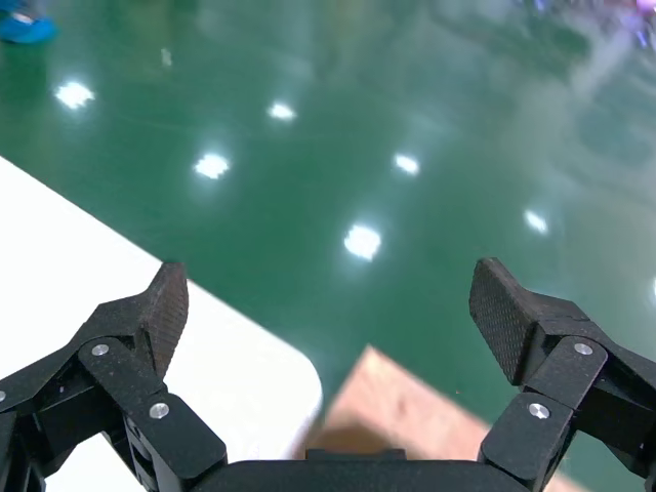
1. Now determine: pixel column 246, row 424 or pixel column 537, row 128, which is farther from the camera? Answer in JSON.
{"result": "pixel column 537, row 128"}
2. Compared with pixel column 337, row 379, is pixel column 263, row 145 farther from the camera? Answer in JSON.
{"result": true}
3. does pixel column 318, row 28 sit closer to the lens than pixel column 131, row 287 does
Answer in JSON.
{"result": false}
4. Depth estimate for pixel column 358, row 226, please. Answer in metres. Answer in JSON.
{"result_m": 0.729}
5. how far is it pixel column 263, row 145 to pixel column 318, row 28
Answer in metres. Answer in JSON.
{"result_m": 0.485}
